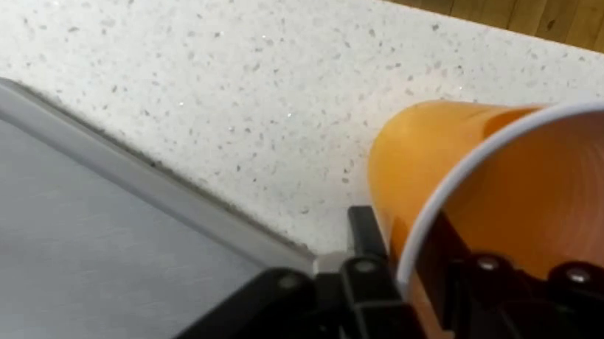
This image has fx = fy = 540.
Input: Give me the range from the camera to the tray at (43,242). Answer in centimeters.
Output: 24.9 centimeters.
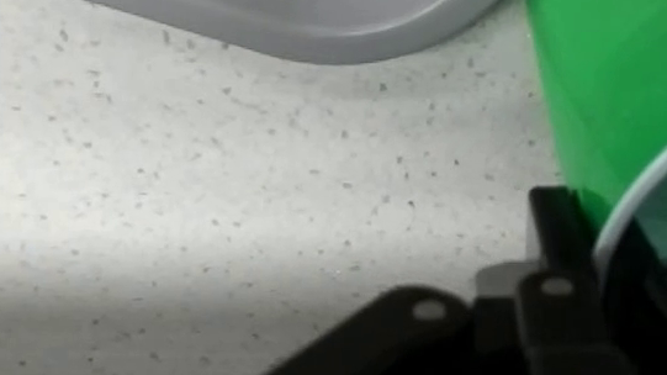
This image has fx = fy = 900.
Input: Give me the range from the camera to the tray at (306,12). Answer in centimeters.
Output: 24.5 centimeters.
